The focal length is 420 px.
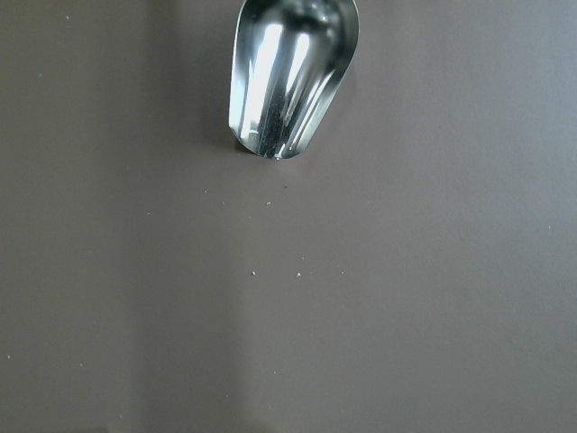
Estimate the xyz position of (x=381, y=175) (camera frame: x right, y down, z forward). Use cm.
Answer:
(8.2, -3.5, 37.2)

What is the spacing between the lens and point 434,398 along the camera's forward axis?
366 mm

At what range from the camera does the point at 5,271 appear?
0.372 m

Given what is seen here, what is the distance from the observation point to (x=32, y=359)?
369 millimetres

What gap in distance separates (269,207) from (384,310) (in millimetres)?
137

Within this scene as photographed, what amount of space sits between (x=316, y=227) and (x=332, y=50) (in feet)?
0.494

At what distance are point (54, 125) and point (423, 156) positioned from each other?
13.09 inches

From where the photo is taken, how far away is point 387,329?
1.208 feet

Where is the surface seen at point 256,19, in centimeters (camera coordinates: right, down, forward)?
(-2.7, -15.9, 33.8)

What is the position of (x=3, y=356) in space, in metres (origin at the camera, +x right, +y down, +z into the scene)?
(-0.255, 0.126, 0.369)

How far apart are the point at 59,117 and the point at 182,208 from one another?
0.455 feet

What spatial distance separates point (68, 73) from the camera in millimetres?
377

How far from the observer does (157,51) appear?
1.236 ft

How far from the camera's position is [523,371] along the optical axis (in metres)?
0.366

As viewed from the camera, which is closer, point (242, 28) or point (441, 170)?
point (242, 28)

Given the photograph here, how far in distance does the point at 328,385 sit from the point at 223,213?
178mm

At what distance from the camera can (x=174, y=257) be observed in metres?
0.371

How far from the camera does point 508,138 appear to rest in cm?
37.2

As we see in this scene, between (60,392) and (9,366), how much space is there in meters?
0.052

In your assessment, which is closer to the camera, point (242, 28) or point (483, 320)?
point (242, 28)
